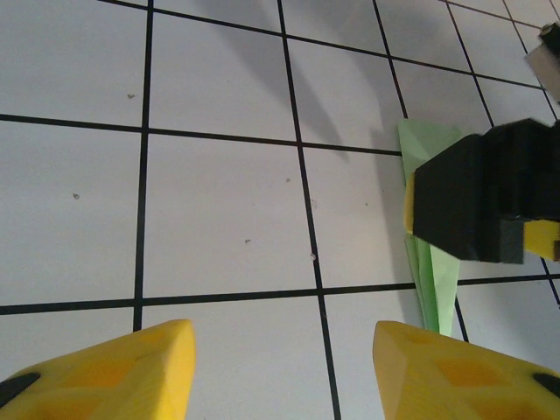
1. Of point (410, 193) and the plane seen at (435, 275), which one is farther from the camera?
plane seen at (435, 275)
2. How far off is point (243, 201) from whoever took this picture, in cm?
20.9
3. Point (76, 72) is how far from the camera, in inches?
8.1
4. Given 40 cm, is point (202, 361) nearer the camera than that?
yes
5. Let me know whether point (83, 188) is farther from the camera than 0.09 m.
yes
